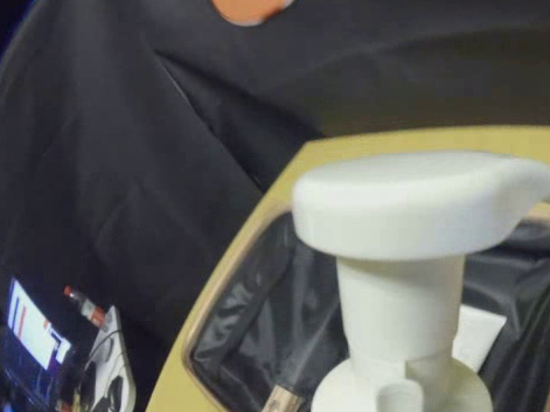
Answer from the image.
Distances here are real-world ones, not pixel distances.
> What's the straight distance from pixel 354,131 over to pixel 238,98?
22.3 centimeters.
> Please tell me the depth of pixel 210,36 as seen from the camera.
59.6 centimeters.
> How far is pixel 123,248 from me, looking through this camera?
101.7 centimeters.
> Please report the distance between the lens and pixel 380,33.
55.5 centimeters.
